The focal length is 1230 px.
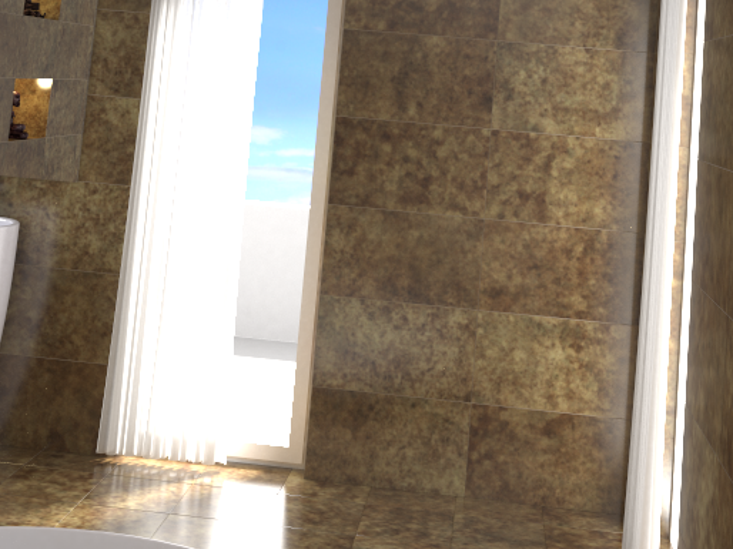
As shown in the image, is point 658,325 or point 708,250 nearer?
point 708,250

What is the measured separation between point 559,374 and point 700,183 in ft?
5.17

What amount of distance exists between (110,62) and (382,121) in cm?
117

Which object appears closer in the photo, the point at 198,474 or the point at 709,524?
the point at 709,524

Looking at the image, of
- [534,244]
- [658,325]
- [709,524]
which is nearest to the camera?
[709,524]

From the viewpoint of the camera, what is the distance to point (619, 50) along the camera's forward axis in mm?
4913

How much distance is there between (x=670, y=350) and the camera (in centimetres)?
486

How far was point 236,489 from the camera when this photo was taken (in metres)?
5.10

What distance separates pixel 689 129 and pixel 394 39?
122 cm

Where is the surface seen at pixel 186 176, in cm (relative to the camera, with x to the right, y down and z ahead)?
(-74, -40, 514)

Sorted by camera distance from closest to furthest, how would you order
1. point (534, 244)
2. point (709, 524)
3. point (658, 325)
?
point (709, 524) → point (658, 325) → point (534, 244)

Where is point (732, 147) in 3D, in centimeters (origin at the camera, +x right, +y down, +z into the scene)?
(95, -32, 322)

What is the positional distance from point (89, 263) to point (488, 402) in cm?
171

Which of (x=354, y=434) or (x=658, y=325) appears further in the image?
(x=354, y=434)

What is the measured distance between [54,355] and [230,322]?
28.9 inches

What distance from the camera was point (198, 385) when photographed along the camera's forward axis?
5.26m

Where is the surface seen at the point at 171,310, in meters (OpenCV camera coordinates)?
(-0.78, 0.13, 5.21)

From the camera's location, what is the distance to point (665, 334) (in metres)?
4.16

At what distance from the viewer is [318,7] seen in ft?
68.1

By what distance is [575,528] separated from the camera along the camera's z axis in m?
4.99

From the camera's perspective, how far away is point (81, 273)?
527cm

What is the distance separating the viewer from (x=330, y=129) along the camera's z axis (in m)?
5.18

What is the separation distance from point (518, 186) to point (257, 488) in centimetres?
153
